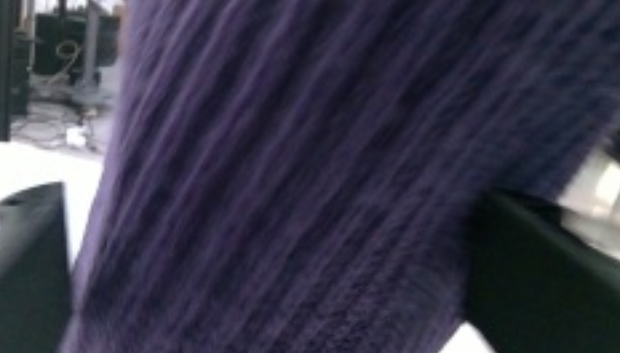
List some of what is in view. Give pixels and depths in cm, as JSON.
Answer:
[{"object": "hanging hat", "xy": [314, 204], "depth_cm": 9.5}]

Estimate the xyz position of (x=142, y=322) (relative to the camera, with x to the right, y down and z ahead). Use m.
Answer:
(-0.031, 0.027, 0.104)

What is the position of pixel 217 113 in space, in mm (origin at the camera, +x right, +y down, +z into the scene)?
(-15, -10, 89)

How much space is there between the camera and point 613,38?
0.097m

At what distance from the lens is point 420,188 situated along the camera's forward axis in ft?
0.322

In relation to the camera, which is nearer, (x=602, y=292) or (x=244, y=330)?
(x=602, y=292)

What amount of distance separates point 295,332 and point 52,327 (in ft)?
0.139

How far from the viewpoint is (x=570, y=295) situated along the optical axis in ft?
0.254

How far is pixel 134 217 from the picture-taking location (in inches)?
3.88

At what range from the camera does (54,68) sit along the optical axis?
356.4 centimetres

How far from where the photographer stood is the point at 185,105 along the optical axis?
0.299 feet

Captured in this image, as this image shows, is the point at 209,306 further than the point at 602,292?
Yes

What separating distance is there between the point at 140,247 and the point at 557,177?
0.242ft

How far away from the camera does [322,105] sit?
0.089 m

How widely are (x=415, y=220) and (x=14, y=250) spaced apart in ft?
0.209

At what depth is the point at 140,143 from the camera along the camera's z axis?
9.6cm

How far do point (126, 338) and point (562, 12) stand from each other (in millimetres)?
91

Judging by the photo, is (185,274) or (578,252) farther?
(185,274)
